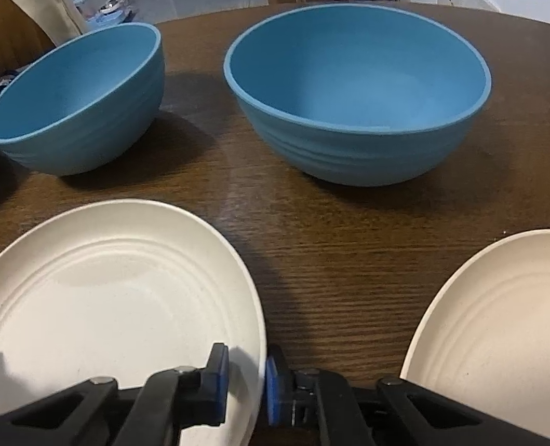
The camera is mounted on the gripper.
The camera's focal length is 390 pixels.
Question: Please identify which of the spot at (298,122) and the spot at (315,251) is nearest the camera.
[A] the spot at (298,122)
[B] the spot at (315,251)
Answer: A

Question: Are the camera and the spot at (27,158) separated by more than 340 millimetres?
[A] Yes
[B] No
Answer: B

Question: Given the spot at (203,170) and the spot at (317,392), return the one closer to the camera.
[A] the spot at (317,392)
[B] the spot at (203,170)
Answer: A

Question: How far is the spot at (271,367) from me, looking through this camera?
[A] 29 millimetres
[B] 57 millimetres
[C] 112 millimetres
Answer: C

